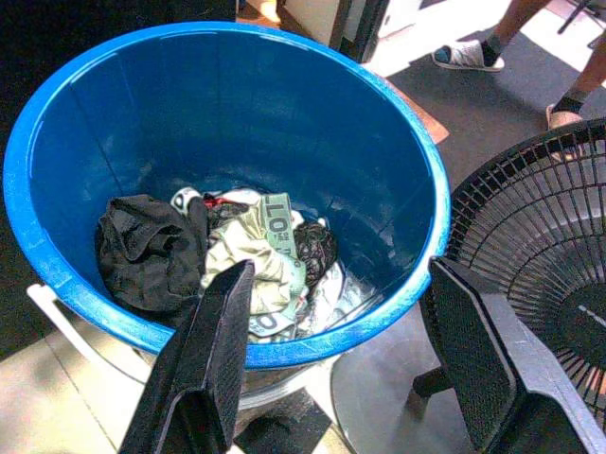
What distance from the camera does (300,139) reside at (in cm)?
44.2

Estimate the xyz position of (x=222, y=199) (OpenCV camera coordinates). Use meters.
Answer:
(-0.104, -0.032, 0.498)

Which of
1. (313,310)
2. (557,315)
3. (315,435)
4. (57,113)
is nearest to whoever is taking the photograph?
(57,113)

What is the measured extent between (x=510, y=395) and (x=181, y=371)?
59mm

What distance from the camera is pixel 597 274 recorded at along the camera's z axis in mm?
310

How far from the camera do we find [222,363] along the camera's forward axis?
79mm

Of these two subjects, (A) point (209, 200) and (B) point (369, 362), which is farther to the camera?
(B) point (369, 362)

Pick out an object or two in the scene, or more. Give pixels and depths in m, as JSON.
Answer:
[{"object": "blue bucket", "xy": [398, 162], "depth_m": 0.348}]

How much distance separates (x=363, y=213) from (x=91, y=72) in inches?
11.20

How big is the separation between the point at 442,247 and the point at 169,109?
0.288 m

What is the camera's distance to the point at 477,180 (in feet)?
1.172

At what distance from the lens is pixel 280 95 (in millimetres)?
402

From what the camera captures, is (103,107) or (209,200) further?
(209,200)

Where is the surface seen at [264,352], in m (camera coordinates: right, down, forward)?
(-0.020, 0.068, 0.203)

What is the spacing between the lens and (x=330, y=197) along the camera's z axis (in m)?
0.472

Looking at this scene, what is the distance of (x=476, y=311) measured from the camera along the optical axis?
0.083 m

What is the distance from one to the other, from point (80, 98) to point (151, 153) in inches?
4.59

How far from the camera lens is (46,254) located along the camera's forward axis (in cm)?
21.2
